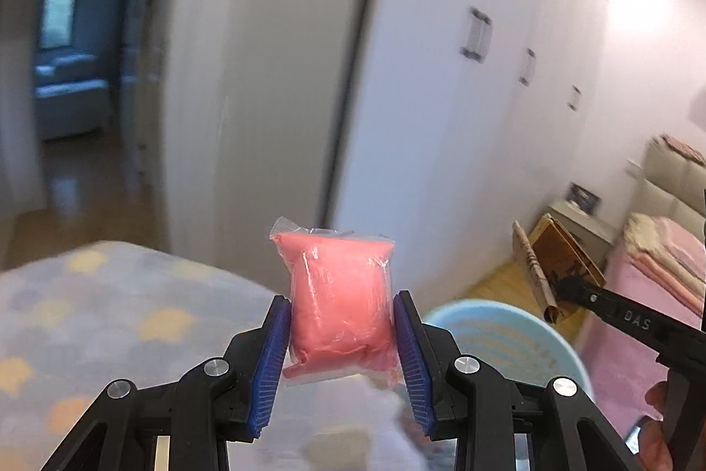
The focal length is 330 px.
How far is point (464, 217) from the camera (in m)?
1.109
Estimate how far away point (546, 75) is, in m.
1.062
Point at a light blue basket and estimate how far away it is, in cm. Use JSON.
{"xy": [504, 335], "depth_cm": 45.2}
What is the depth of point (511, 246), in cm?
179.4
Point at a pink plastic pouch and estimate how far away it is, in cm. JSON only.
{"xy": [342, 277], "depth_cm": 12.1}
